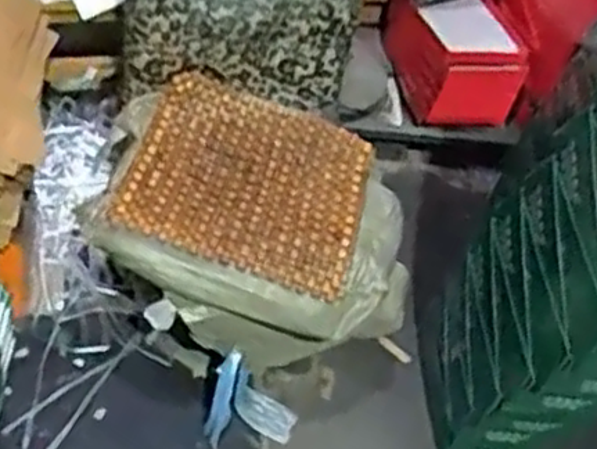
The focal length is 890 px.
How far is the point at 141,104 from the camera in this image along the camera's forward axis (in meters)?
1.706

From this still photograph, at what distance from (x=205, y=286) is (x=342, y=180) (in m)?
0.377

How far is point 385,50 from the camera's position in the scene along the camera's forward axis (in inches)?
95.68

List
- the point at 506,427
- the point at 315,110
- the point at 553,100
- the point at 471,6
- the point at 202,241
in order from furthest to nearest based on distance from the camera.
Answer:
1. the point at 471,6
2. the point at 553,100
3. the point at 315,110
4. the point at 506,427
5. the point at 202,241

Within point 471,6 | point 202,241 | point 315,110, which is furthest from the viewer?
point 471,6

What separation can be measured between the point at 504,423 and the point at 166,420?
0.637 m

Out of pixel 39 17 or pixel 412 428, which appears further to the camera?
pixel 412 428

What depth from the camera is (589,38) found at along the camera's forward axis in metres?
2.039

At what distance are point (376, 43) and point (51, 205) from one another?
3.199 ft

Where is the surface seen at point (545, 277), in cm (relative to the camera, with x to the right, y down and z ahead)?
(39.6, 8.7, 146.4)

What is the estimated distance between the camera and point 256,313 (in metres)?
1.522

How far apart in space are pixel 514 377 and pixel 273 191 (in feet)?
1.761

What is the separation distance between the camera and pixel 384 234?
169.9cm

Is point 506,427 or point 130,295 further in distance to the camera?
point 130,295

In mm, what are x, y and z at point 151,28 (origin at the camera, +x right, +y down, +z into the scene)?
(-258, -343, 1566)

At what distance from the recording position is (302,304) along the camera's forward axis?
1509 millimetres

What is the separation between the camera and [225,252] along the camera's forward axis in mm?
1507

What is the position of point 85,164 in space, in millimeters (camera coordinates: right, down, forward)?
(-490, -139, 2025)

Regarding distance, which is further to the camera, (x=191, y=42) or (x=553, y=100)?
(x=553, y=100)

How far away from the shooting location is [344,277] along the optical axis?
1.553 meters

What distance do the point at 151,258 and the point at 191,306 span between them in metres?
0.109

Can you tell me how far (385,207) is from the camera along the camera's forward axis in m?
1.690

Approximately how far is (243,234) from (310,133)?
29.2 centimetres
